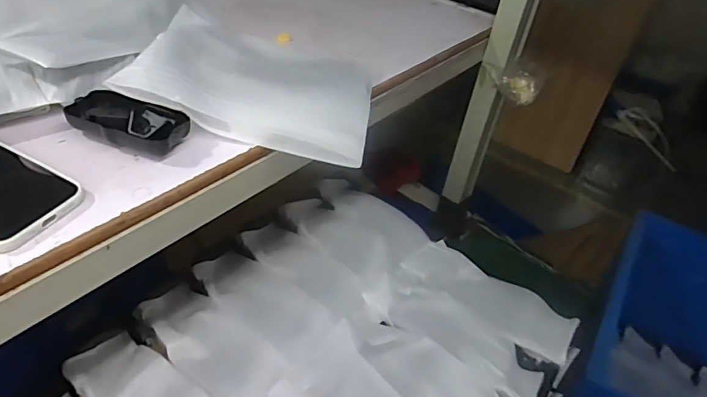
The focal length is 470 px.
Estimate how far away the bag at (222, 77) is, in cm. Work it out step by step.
Opposite edges: (114, 74), (362, 163)
Physical span ~ 28.7 cm
Apparent span = sqrt((362 - 114)**2 + (163 - 74)**2) = 263 px
Depth = focal length * physical span / apparent span = 470 * 28.7 / 263 = 51.3 cm
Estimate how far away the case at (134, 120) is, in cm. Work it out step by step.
Opposite edges: (65, 106), (183, 140)
Physical span ~ 11.4 cm
Apparent span = sqrt((183 - 65)**2 + (140 - 106)**2) = 123 px
Depth = focal length * physical span / apparent span = 470 * 11.4 / 123 = 43.6 cm
